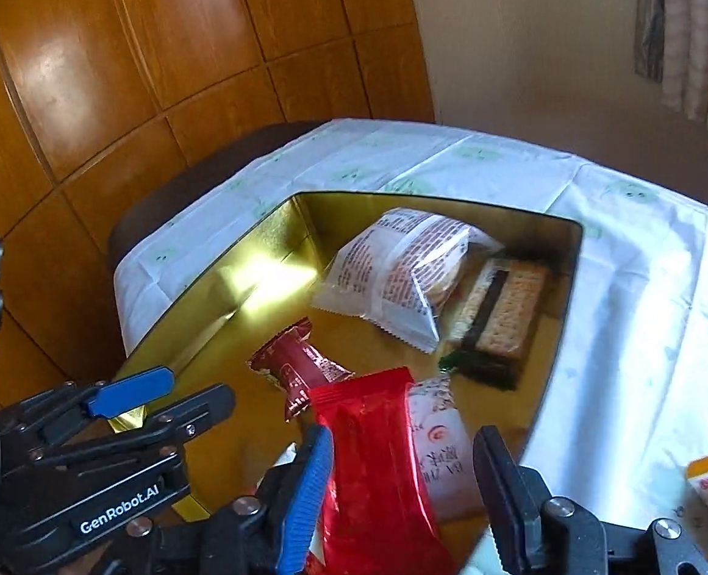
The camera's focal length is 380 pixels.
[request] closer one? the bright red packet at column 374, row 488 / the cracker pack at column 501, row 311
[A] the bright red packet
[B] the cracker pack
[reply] [A] the bright red packet
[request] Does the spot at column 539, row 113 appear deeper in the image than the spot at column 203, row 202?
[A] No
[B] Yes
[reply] [B] Yes
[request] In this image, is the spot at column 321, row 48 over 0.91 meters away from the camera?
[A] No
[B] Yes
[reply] [B] Yes
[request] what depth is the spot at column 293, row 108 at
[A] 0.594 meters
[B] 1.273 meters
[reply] [B] 1.273 meters
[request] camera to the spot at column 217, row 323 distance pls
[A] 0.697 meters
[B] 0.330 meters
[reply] [B] 0.330 meters
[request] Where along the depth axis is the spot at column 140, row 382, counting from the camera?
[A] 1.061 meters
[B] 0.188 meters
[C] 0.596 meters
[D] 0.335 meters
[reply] [B] 0.188 meters
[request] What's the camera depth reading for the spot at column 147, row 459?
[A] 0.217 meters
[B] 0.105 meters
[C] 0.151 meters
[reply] [B] 0.105 meters
